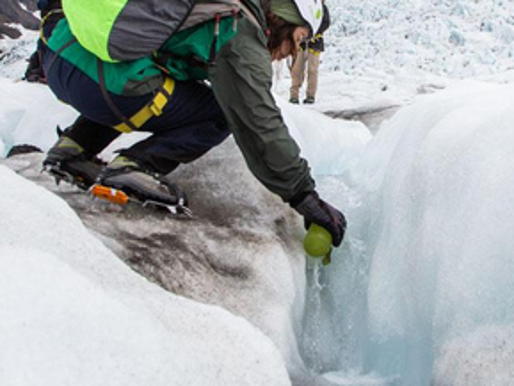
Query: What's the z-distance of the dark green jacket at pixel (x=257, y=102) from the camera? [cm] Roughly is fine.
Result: 217
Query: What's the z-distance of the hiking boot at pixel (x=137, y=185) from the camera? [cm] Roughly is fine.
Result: 216
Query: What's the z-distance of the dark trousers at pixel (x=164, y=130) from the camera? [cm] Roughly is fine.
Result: 235
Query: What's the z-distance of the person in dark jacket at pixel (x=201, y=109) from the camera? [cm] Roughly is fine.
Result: 237
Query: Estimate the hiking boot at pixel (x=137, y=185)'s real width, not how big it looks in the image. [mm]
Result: 111
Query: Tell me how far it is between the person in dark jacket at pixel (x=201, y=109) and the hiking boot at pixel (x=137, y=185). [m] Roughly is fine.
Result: 0.34
